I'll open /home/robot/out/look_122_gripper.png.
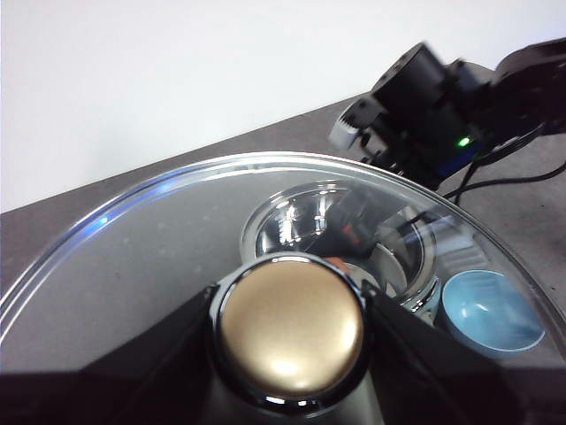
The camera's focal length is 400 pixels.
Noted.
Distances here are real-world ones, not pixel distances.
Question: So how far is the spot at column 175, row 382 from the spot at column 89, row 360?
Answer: 109 millimeters

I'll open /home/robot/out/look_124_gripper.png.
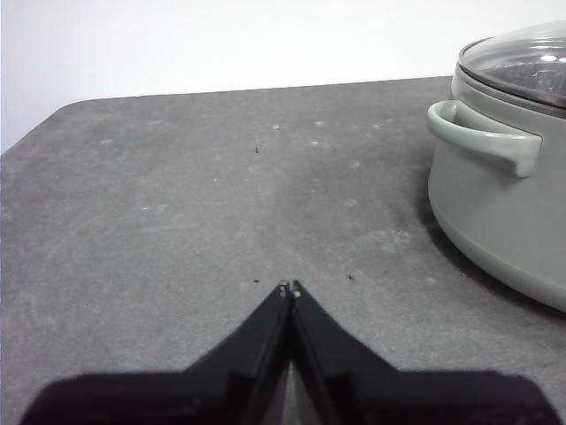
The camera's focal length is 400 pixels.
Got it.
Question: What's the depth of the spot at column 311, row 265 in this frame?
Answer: 319 millimeters

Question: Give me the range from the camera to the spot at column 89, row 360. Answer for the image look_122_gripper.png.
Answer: 175 millimeters

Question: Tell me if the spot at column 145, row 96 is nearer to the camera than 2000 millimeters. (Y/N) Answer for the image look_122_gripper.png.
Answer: Y

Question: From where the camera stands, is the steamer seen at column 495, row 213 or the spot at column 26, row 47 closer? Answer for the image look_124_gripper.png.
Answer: the steamer seen at column 495, row 213

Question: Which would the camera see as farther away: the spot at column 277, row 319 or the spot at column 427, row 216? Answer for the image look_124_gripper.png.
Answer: the spot at column 427, row 216

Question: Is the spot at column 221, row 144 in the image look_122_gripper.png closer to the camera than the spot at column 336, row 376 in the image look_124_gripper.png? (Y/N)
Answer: N

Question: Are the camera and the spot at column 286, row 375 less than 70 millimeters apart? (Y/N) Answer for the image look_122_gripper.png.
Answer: N

